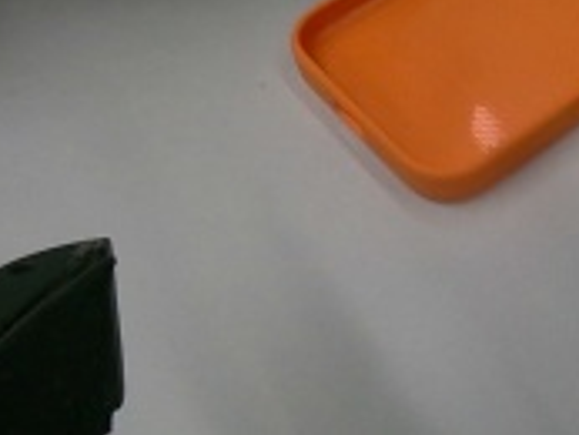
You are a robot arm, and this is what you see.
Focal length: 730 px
Point <426, 373> and point <359, 132>: how much farther off is the second one? Report lengths in centimeters. Digits only.
Answer: 3.5
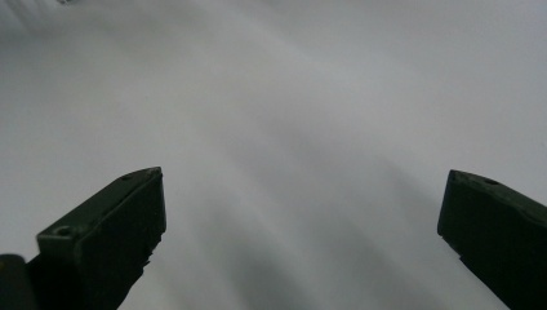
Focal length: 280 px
Point <503, 262> and point <339, 96>: how much farther off is the second one? Report lengths in centimeters. Digits only.
Answer: 10.1
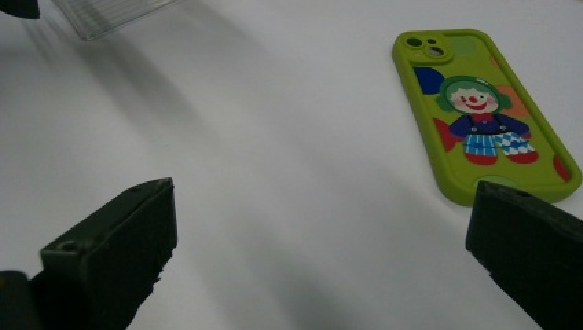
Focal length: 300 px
Point <388, 316> and point <424, 135>: how much farther off is the second one? Report lengths in centimeters. Digits only.
Answer: 5.3
